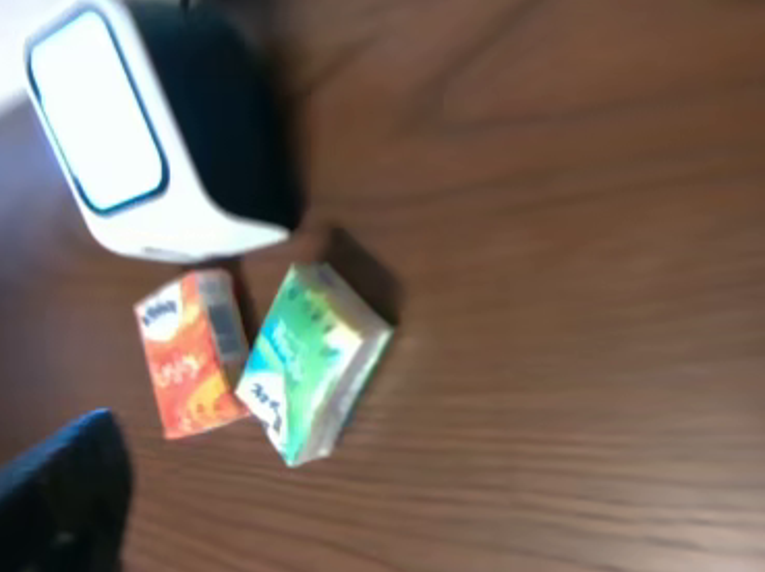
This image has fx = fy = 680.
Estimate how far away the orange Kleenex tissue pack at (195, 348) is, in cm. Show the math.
Physical size ≈ 7.5 cm
Edges: (178, 280), (215, 426)
Size in the image = √((215 − 178)² + (426 − 280)²) = 151 px
Distance from the camera = focal length × physical size ÷ size in the image = 680 × 7.5 ÷ 151 = 33.8 cm
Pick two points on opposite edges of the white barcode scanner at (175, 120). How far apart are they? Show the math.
Physical size ≈ 10.3 cm
Edges: (63, 169), (267, 81)
Size in the image = √((267 − 63)² + (169 − 81)²) = 222 px
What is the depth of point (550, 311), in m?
0.254
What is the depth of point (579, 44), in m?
0.249
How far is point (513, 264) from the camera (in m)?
0.263
